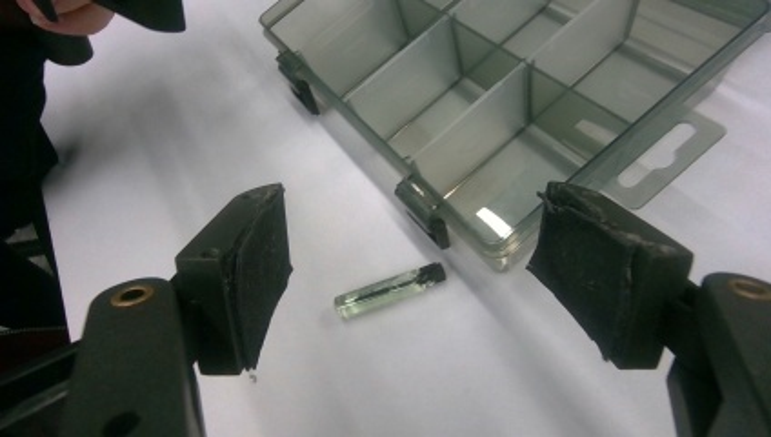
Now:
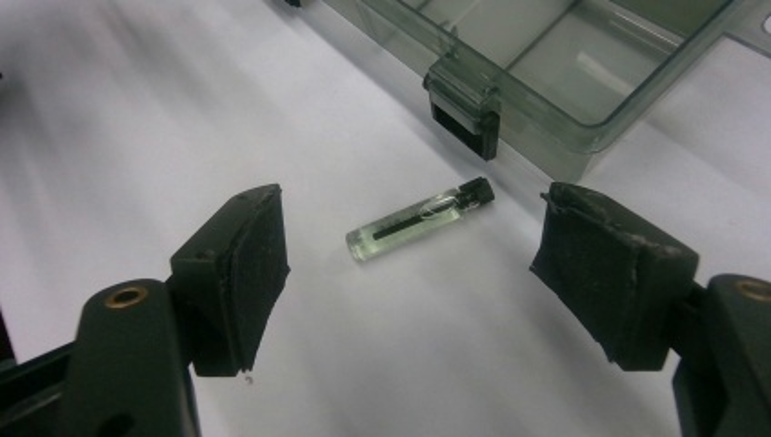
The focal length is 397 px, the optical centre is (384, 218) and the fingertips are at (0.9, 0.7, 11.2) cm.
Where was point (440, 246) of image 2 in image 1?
[405, 312]
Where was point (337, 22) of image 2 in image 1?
[345, 129]
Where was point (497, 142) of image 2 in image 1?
[448, 238]
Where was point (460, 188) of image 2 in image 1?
[420, 269]
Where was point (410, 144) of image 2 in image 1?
[390, 230]
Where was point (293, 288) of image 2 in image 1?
[292, 336]
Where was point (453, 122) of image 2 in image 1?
[417, 221]
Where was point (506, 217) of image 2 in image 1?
[455, 294]
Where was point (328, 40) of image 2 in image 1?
[337, 143]
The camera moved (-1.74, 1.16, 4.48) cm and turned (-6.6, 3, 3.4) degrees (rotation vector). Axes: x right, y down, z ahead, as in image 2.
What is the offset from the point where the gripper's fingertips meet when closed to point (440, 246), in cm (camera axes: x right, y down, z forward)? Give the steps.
Match in image 1: (405, 312)
Lens distortion: small
Without the rotation = (405, 312) rotated by (6.6, -3, -3.4) degrees = (388, 264)
Parallax in x = 388 - 440 = -52 px
Pixels from centre = 388 - 384 = 4 px
Depth = (focal length · move right - pixels from centre · move ahead) / parallax = (397 · (-1.74) - 4 · 4.48) / (-52) = (-690.78 - 17.92) / (-52) = -708.7 / (-52) = 13.6 cm
Right of the camera = (x - centre x) · depth / focal length = (440 - 384) · 13.6 / 397 = 1.9 cm
Down from the camera = (y - centre y) · depth / focal length = (246 - 218) · 13.6 / 397 = 1.0 cm
From the fingertips = (right, down, depth) - fingertips = (1.9, 1.0, 13.6) - (0.9, 0.7, 11.2) = (1.0, 0.3, 2.4) cm
Is that point where the fingertips would close? no
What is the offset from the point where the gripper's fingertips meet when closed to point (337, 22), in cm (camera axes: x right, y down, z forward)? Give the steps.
Match in image 1: (345, 129)
Lens distortion: small
Without the rotation = (345, 129) rotated by (6.6, -3, -3.4) degrees = (315, 82)
Parallax in y = 82 - 22 = 60 px
Pixels from centre = 82 - 218 = -136 px
Depth = (focal length · move down - pixels from centre · move ahead) / parallax = (397 · 1.16 - (-136) · 4.48) / 60 = (460.52 - (-609.28)) / 60 = 1069.8 / 60 = 17.8 cm
Right of the camera = (x - centre x) · depth / focal length = (337 - 384) · 17.8 / 397 = -2.1 cm
Down from the camera = (y - centre y) · depth / focal length = (22 - 218) · 17.8 / 397 = -8.8 cm
From the fingertips = (right, down, depth) - fingertips = (-2.1, -8.8, 17.8) - (0.9, 0.7, 11.2) = (-3.0, -9.5, 6.6) cm
Is that point where the fingertips would close? no
